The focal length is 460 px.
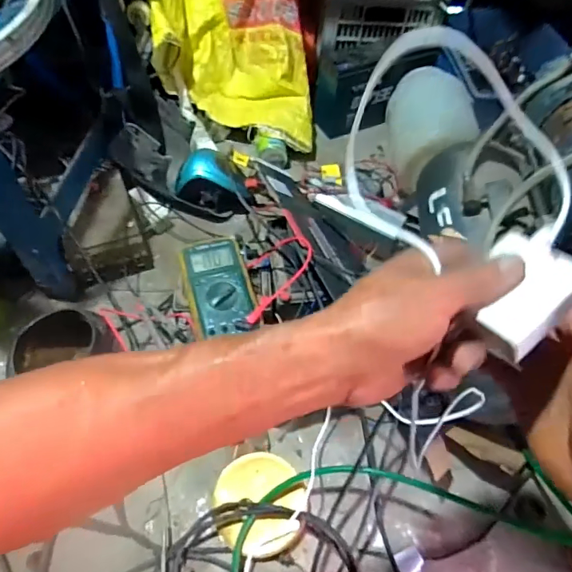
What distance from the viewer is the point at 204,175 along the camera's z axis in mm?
862

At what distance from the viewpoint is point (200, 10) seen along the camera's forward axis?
1003 mm

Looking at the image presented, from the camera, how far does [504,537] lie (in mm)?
621

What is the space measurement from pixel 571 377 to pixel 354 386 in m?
0.153

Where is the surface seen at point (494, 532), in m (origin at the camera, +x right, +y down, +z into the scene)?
(0.283, 0.336, 0.625)

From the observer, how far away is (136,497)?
0.618 meters

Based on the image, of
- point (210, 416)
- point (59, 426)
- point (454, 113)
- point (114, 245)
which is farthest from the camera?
point (454, 113)

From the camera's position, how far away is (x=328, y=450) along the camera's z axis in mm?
691

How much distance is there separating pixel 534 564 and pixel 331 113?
93.1cm

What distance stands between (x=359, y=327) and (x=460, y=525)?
0.535 meters

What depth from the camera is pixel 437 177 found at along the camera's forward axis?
2.648ft

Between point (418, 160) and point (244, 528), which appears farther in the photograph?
point (418, 160)

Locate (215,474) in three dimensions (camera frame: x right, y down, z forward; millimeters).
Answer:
(-101, 269, 654)

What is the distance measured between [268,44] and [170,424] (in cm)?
98.5

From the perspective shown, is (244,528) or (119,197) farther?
(119,197)

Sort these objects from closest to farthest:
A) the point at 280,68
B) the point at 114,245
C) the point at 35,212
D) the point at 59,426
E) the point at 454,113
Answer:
the point at 59,426, the point at 35,212, the point at 114,245, the point at 454,113, the point at 280,68

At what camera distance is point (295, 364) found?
25.0cm

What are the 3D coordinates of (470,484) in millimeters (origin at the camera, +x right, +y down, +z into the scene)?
(268, 289, 667)

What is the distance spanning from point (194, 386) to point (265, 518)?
0.432 m

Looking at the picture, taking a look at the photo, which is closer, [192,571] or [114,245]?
[192,571]

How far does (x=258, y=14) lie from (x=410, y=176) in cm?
50.0

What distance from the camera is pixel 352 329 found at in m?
0.251

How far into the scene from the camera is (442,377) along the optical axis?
279 mm
